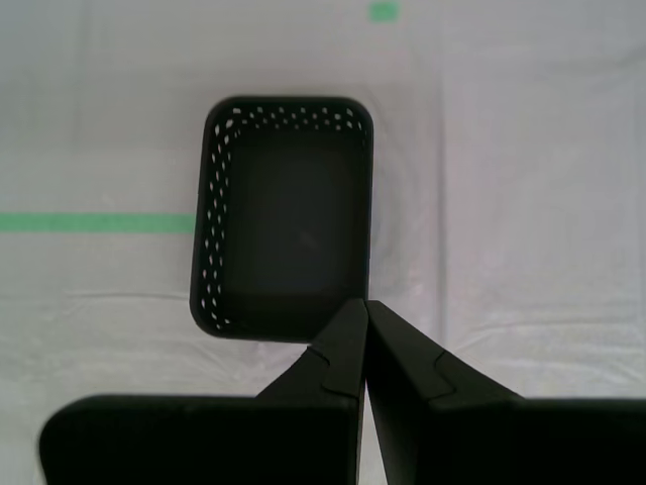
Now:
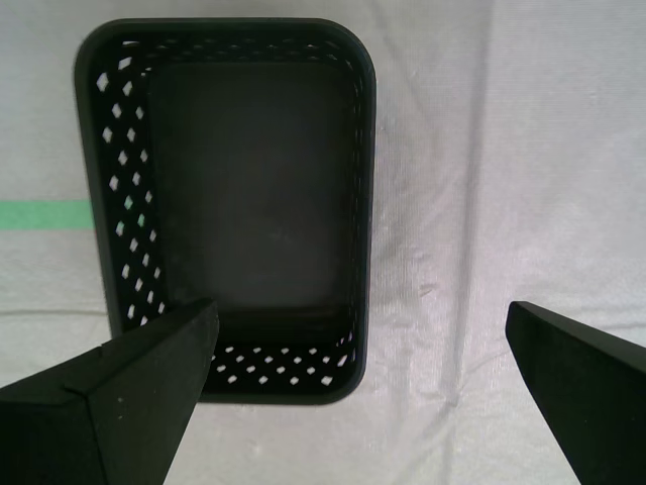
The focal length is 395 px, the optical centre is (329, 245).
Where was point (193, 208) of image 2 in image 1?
[252, 219]
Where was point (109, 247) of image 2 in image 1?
[203, 221]
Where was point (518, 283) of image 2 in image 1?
[481, 282]
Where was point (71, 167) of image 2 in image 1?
[177, 192]
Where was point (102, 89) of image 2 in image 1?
[216, 134]
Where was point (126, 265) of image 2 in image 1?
[208, 240]
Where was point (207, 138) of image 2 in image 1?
[267, 175]
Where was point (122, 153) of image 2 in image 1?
[217, 173]
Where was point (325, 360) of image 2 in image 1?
hidden
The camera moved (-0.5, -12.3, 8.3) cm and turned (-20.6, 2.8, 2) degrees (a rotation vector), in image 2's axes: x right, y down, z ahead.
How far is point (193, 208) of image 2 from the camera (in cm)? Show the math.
Same point in image 1: (252, 219)
Lens distortion: small
Without the rotation = (252, 219) rotated by (20.6, -2.8, -2) degrees = (220, 68)
Disparity in y = 68 − 208 = -140 px
Pixels from centre = 68 − 245 = -177 px
Depth = (focal length × move down − pixels from centre × move ahead) / disparity = (395 × (-12.3) − (-177) × 8.3) / (-140) = (-4858.5 − (-1469.1)) / (-140) = -3389.4 / (-140) = 24.2 cm
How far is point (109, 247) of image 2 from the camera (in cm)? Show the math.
Same point in image 1: (203, 221)
Lens distortion: small
Without the rotation = (203, 221) rotated by (20.6, -2.8, -2) degrees = (165, 72)
Disparity in y = 72 − 247 = -175 px
Pixels from centre = 72 − 245 = -173 px
Depth = (focal length × move down − pixels from centre × move ahead) / disparity = (395 × (-12.3) − (-173) × 8.3) / (-175) = (-4858.5 − (-1435.9)) / (-175) = -3422.6 / (-175) = 19.6 cm
